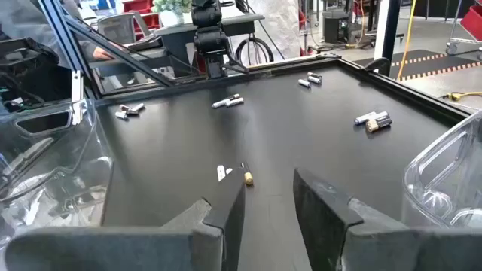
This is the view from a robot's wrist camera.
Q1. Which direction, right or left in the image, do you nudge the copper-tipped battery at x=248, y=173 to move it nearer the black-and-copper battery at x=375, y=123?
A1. Right

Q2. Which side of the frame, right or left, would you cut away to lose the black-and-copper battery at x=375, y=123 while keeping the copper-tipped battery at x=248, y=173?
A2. Right

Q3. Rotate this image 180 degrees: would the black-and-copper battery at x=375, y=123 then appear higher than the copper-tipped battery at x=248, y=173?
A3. No

